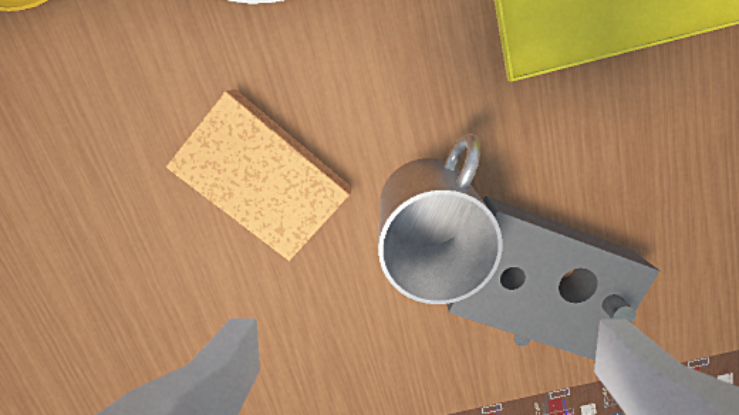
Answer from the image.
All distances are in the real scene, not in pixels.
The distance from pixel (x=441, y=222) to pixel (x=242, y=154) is 19.0 cm.
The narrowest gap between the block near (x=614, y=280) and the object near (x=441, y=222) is 0.5 cm.
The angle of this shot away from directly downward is 19°.
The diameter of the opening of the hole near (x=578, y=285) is 3.6 cm.
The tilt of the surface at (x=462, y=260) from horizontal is 90°.
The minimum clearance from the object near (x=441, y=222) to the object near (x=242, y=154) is 2.8 cm.
